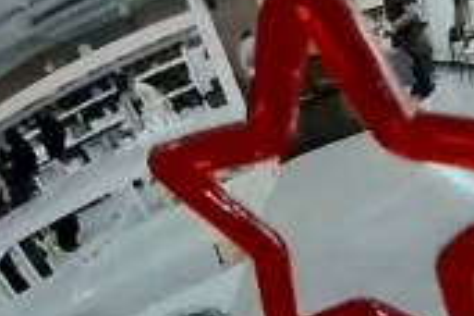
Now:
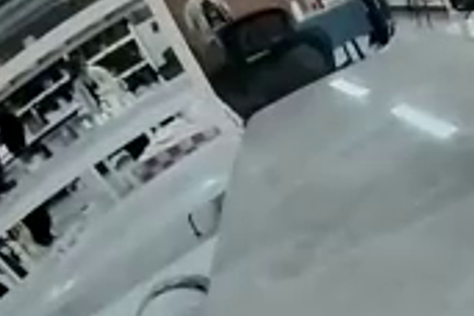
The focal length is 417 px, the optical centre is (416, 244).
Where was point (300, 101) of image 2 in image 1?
[340, 153]
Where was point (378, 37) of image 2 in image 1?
[419, 89]
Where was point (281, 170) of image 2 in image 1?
[314, 221]
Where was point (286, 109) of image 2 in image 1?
[325, 159]
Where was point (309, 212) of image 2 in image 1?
[335, 274]
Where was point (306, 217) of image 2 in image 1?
[332, 280]
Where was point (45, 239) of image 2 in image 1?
[70, 245]
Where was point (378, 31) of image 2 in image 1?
[420, 84]
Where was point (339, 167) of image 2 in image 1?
[371, 230]
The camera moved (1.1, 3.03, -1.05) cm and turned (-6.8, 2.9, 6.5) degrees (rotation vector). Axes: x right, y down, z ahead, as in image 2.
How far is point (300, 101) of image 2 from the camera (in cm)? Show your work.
Same point in image 1: (340, 153)
Lens distortion: too large to triangulate
Depth: about 87.1 cm
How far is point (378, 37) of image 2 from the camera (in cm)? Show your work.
Same point in image 1: (419, 89)
Lens distortion: too large to triangulate
Depth: about 512.6 cm
